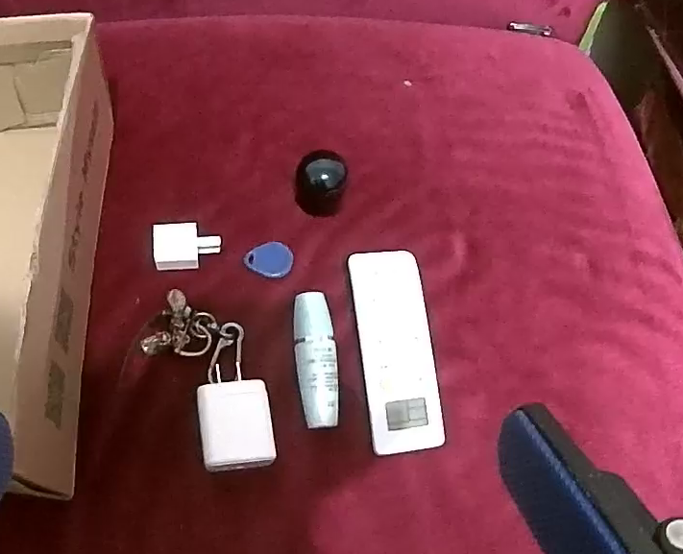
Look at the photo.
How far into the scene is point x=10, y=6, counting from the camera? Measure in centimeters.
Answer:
47.7
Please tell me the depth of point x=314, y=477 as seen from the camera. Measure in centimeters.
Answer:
35.8
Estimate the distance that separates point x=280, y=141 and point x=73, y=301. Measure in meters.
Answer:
0.212
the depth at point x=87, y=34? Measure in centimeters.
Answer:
33.4
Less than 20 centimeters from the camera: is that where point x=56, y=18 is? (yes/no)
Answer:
no
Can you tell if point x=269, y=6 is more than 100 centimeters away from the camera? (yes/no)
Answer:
no
